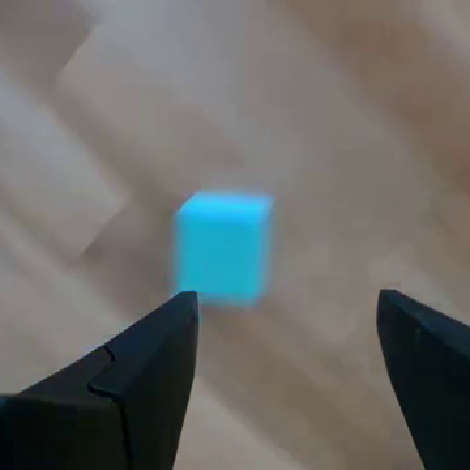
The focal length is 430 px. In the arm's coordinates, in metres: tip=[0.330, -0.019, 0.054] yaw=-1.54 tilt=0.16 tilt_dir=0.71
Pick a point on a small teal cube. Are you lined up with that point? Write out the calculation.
Small teal cube: at (222, 246)
Where the gripper would land: (296, 245)
Gap right in the picture ~ -0.025 m
Gap up in the picture ~ 0.007 m
Picture right, in the arm's axes = (cos(yaw), sin(yaw)) = (cos(-1.54), sin(-1.54)) = (0.031, -1.000)
Picture up, in the arm's axes = (-sin(yaw), cos(yaw)) = (1.000, 0.031)
Move = gap right * picture right + gap up * picture up = -0.025 * (0.031, -1.000) + 0.007 * (1.000, 0.031) = (0.006, 0.025) m
Target = tip + move = (0.330, -0.019) + (0.006, 0.025) = (0.336, 0.006) m
Length of the move = sqrt(0.006**2 + 0.025**2) = 0.026 m
Lined up (within 0.02 m)? 0.026 >= 0.02, so no
